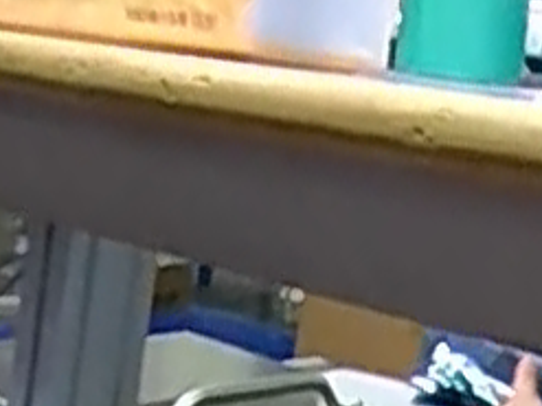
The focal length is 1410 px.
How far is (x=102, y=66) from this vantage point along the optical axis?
324mm

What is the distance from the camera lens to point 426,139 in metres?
0.270

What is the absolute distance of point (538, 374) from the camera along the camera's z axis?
1392 millimetres

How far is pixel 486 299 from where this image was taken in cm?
30.7

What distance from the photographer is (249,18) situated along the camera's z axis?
1.106 feet

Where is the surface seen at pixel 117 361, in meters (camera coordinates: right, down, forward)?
(-0.095, 0.098, 0.870)

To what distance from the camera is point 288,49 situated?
1.165ft

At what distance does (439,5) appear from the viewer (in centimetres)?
63.7

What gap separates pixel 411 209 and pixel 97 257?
53.6 cm

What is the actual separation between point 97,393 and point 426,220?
60.2cm

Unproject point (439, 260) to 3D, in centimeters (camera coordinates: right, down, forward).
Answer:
(3.6, 1.2, 30.4)

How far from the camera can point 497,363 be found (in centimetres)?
145.4

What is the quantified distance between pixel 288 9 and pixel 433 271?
0.267ft

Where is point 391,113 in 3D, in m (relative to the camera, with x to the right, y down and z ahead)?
(0.023, -0.017, 0.271)

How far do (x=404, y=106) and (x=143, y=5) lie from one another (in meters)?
0.102

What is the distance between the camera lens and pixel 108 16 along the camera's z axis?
1.153 ft

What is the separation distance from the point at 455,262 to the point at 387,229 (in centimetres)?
1.6

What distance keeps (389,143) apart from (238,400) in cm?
123.2
